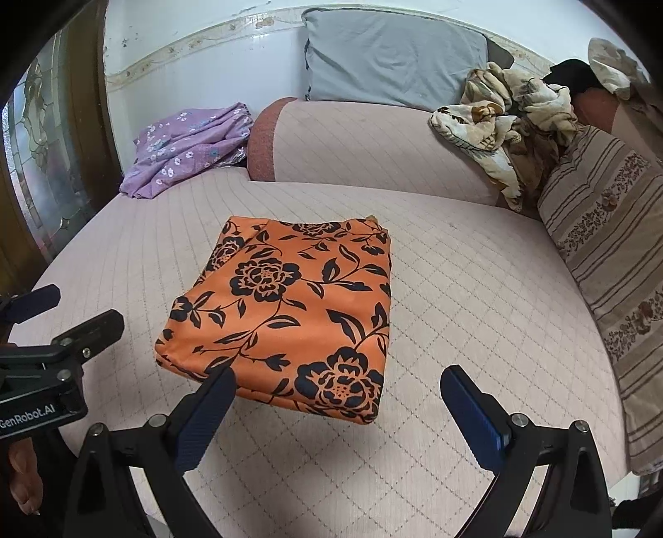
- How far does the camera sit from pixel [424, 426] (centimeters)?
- 21.2 cm.
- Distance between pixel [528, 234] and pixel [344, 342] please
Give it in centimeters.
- 56.0 cm.
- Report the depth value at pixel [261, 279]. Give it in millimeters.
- 287 mm.
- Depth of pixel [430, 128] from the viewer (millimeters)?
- 536 mm.
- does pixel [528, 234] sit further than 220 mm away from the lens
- Yes.
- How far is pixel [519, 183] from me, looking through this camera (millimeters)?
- 527 mm.
